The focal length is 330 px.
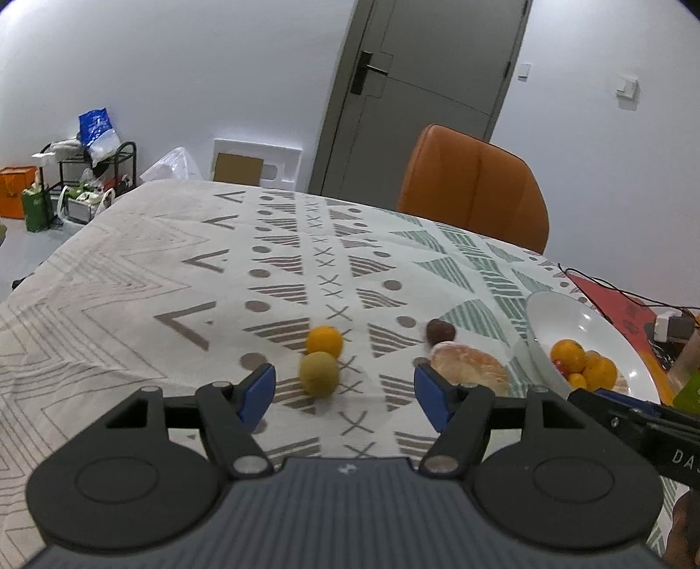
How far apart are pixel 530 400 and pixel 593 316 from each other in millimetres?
355

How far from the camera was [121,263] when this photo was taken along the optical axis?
24.1 cm

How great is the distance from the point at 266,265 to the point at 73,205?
1.536 metres

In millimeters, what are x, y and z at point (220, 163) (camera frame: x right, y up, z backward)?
(-635, 651, -1466)

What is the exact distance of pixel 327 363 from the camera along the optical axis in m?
0.194

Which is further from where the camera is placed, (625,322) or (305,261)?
(625,322)

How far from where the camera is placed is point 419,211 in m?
0.680

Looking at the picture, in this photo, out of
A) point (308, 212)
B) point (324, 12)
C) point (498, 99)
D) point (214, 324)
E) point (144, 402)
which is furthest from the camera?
point (498, 99)

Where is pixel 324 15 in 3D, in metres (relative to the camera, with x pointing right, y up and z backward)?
(-0.106, 1.318, -1.131)

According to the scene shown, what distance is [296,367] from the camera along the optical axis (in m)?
0.210

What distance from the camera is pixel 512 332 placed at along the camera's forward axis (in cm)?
30.8

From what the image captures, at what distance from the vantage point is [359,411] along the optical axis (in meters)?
0.196

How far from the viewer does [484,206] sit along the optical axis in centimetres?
79.3

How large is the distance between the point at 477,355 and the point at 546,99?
59.44 inches

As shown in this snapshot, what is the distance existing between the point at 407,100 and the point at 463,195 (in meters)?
0.979

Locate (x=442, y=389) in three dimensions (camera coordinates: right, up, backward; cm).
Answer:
(3.4, -3.5, -10.9)

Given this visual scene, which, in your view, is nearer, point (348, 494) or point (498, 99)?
point (348, 494)

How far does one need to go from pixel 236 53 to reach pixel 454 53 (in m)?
1.091

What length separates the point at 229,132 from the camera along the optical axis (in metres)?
1.436

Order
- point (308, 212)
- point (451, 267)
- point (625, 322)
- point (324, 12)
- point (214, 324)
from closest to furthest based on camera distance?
1. point (214, 324)
2. point (451, 267)
3. point (308, 212)
4. point (625, 322)
5. point (324, 12)

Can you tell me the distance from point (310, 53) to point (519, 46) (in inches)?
44.65

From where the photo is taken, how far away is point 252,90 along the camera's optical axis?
4.358ft

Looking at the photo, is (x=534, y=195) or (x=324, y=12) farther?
(x=324, y=12)
